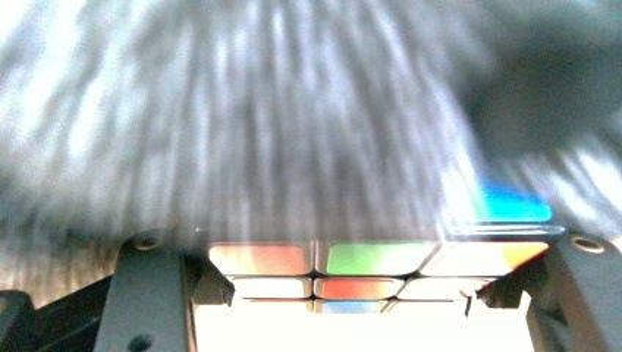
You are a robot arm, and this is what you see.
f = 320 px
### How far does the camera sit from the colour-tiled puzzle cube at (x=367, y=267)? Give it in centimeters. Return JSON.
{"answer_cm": 7.8}

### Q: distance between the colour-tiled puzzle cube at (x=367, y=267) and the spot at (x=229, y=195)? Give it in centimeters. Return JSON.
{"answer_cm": 3.8}

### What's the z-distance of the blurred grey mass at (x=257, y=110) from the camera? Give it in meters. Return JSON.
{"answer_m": 0.062}

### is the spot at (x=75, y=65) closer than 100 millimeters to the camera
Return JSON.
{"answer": true}

